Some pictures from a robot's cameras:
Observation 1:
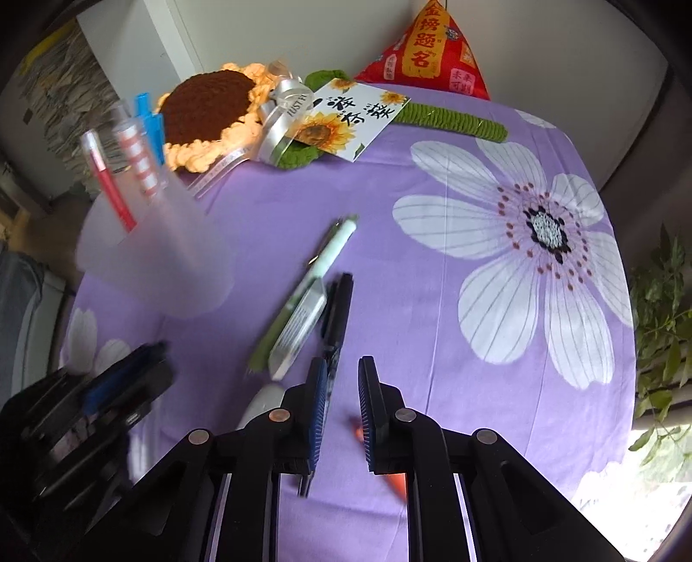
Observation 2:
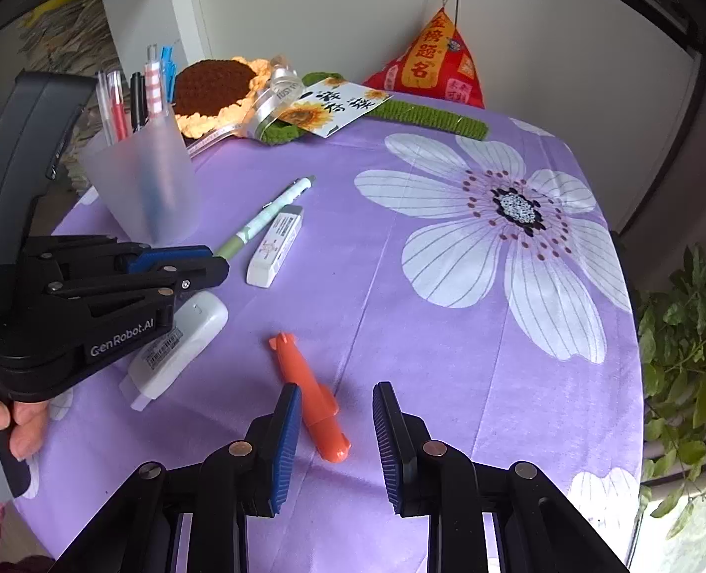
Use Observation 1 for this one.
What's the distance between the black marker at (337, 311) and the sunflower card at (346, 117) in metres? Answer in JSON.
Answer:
{"answer_m": 0.172}
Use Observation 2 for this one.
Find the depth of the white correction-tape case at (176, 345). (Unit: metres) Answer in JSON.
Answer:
{"answer_m": 0.137}
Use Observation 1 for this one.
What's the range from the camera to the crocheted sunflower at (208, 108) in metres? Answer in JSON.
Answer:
{"answer_m": 0.186}
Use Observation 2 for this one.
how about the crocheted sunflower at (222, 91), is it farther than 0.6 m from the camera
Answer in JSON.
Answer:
{"answer": false}
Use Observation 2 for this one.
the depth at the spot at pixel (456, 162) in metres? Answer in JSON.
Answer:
{"answer_m": 0.257}
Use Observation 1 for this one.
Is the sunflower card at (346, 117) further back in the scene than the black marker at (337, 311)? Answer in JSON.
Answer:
{"answer": true}
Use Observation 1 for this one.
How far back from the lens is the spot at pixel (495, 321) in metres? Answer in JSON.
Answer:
{"answer_m": 0.152}
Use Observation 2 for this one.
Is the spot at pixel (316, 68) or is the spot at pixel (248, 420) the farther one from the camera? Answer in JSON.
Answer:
{"answer": "spot at pixel (316, 68)"}
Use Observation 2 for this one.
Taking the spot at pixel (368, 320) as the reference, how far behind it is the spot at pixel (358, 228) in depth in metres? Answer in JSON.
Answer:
{"answer_m": 0.040}
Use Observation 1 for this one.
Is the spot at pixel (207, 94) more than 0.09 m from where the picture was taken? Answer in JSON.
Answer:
{"answer": true}
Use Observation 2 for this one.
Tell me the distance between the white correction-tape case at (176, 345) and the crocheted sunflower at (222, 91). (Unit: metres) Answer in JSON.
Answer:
{"answer_m": 0.283}
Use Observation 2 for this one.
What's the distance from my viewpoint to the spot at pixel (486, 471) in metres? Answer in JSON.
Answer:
{"answer_m": 0.069}
